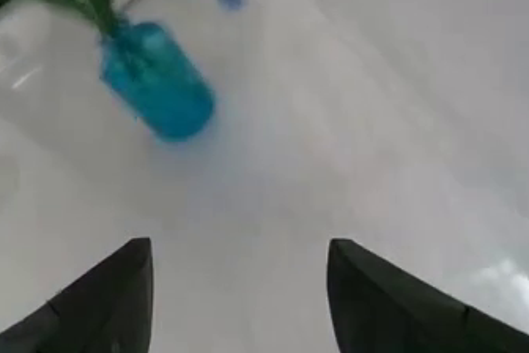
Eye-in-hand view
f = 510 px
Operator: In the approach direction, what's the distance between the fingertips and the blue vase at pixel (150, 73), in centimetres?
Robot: Around 29.2 cm.
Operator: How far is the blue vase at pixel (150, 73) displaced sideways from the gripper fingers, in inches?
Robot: 1.7 in left.
